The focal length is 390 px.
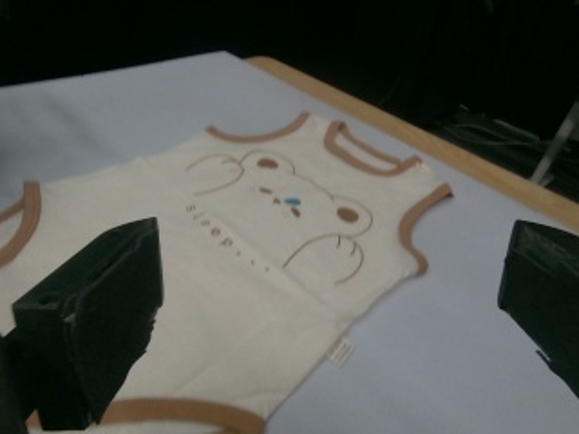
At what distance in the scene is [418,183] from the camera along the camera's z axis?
42.7 centimetres

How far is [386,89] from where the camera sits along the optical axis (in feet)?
5.52

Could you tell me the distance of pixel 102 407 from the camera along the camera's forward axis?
0.07 metres

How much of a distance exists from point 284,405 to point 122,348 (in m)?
0.18

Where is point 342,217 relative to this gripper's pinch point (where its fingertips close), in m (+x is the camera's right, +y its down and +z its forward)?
(0.041, -0.006, 0.254)

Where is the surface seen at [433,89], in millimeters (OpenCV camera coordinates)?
(666, -591, 1811)

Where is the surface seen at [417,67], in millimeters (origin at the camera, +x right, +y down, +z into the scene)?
(526, -616, 1614)

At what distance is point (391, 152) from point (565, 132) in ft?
4.65

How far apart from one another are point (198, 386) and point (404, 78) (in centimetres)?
165.8

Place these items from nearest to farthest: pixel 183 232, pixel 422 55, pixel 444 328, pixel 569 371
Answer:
pixel 569 371 → pixel 444 328 → pixel 183 232 → pixel 422 55

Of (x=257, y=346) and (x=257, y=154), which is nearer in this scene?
(x=257, y=346)

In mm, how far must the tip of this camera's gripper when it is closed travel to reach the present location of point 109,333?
61

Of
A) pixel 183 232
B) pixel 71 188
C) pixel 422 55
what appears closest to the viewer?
pixel 183 232

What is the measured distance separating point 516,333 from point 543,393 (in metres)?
0.04

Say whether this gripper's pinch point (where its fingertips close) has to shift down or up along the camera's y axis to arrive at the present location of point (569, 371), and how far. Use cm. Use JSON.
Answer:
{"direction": "down", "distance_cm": 2.2}

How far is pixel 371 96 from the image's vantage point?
66.31 inches

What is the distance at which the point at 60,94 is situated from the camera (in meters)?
0.50

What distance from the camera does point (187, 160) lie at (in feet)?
1.36

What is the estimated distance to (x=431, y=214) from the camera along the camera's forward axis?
38.7 cm

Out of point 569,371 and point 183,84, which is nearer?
point 569,371

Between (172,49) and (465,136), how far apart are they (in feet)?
5.37

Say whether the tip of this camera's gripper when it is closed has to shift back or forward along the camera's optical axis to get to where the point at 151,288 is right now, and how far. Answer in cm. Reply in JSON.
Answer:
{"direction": "back", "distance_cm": 2.8}

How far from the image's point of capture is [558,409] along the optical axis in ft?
0.79

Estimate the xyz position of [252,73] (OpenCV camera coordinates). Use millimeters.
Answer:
(-60, -232, 633)

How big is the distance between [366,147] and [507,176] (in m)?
0.19

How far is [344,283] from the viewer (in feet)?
1.00

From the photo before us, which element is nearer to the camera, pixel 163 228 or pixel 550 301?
pixel 550 301
